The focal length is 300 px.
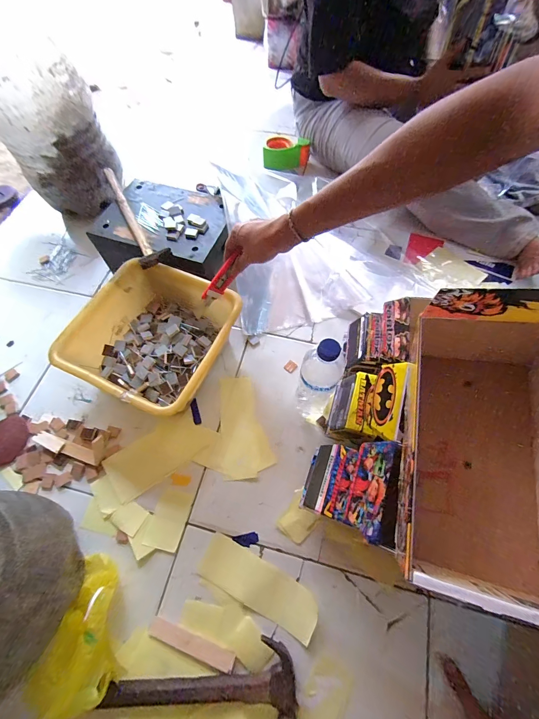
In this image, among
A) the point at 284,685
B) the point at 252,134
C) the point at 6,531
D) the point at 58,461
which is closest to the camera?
the point at 6,531

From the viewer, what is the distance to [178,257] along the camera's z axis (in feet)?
1.980

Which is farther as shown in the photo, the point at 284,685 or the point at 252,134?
the point at 252,134

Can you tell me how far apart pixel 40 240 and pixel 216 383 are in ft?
2.121

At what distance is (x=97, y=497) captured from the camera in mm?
527

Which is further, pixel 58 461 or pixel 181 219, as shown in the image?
pixel 181 219

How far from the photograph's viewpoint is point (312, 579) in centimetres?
48.1

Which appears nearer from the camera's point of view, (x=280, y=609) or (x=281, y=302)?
(x=280, y=609)

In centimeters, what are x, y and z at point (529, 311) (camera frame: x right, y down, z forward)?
(25.6, -4.7, 29.6)

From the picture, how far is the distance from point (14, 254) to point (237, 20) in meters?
1.343

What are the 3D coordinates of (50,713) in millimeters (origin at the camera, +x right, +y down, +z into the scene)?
(-261, 421, 358)

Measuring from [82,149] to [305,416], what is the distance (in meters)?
0.806

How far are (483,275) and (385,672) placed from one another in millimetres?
812

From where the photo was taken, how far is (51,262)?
2.491ft

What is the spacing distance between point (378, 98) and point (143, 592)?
3.840 feet

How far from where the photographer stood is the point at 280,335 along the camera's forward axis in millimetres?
680

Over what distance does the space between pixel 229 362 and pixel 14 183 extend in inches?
45.66

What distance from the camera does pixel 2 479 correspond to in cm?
54.8

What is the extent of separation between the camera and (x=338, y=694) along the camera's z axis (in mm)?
420

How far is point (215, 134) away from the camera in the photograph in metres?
1.236

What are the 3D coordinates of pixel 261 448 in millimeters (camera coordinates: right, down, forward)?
(-16, 170, 573)

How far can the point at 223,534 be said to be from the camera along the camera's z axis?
509 millimetres

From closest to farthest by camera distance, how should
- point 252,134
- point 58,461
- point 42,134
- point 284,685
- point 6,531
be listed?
1. point 6,531
2. point 284,685
3. point 58,461
4. point 42,134
5. point 252,134
